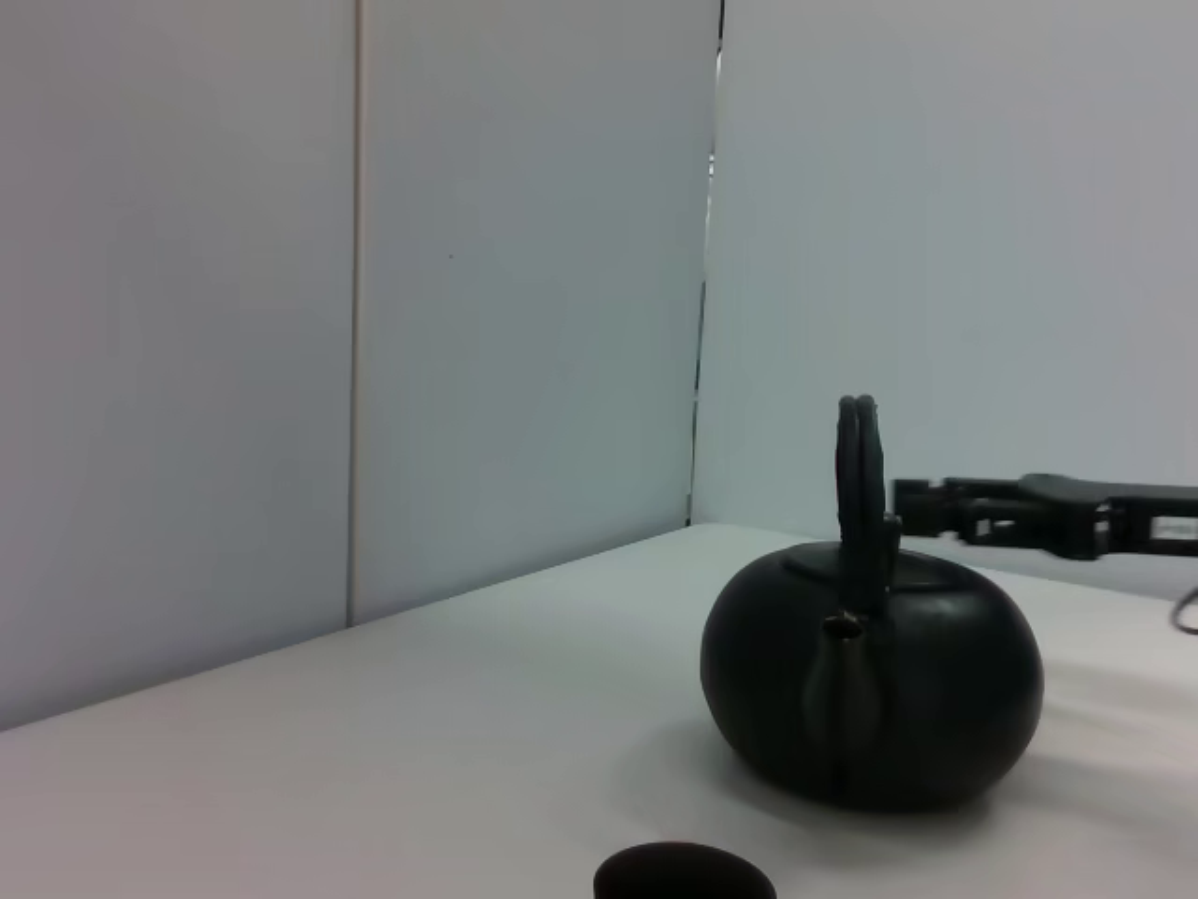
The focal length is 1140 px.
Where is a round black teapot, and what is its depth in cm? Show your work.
Pixel: (875, 673)
Edges: (721, 729), (956, 565)
Apparent span = sqrt((956 - 721)^2 + (729 - 565)^2) = 287 px
Real span: about 11.0 cm
Distance = focal length * real span / apparent span = 1140 * 11.0 / 287 = 43.7 cm
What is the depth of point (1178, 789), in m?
0.47
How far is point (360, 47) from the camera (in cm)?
59.2
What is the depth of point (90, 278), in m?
0.48
